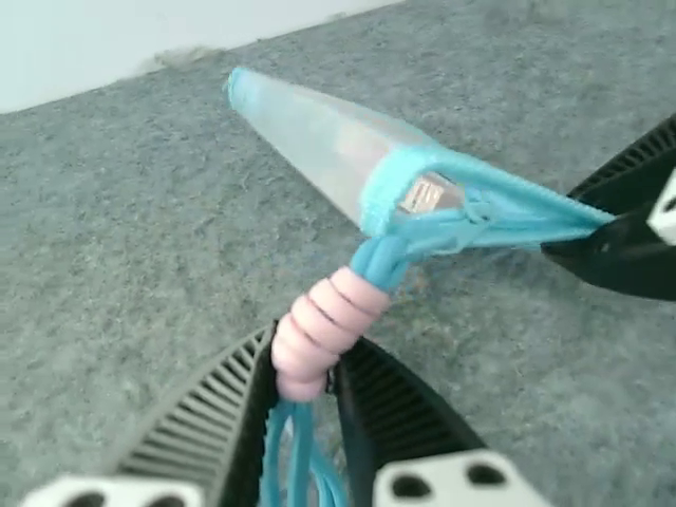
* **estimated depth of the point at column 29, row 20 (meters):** 0.374
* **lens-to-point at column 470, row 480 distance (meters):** 0.075
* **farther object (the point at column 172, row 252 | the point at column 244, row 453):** point at column 172, row 252
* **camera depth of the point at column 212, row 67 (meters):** 0.413
